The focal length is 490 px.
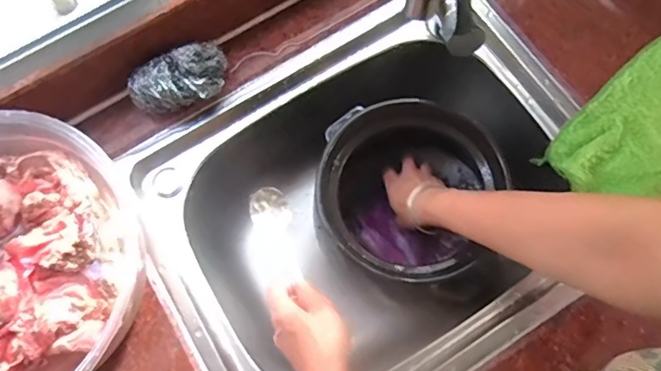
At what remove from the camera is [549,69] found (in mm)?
567

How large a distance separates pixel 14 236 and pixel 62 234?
47 mm

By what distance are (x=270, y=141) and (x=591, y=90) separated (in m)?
0.430

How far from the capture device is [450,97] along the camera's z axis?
71.8 centimetres

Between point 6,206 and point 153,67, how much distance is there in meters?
0.200

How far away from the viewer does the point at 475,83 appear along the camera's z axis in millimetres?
661

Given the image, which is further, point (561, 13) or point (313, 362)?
point (561, 13)

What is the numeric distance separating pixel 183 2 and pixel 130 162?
7.28 inches

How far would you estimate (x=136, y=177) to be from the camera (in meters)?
0.558

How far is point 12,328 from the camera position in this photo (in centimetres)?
42.0

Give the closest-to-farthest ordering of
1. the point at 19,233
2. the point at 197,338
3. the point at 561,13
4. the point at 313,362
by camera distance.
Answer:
the point at 313,362, the point at 19,233, the point at 197,338, the point at 561,13

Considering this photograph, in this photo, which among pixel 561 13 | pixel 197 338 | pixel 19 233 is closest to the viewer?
pixel 19 233

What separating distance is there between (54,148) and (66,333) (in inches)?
7.14

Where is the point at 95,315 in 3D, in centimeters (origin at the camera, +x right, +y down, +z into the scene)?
(-21.1, 11.7, 43.9)

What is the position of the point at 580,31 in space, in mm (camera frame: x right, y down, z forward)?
(297, -183, 580)

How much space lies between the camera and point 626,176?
0.521 m

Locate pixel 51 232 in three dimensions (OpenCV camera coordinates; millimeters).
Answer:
(-256, 43, 449)

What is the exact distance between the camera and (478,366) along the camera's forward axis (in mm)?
476

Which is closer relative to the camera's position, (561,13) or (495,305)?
(495,305)

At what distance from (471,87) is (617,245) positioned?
14.11 inches

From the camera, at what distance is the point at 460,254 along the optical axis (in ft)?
1.981

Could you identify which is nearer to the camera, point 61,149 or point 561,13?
point 61,149

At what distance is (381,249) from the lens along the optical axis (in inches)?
25.92
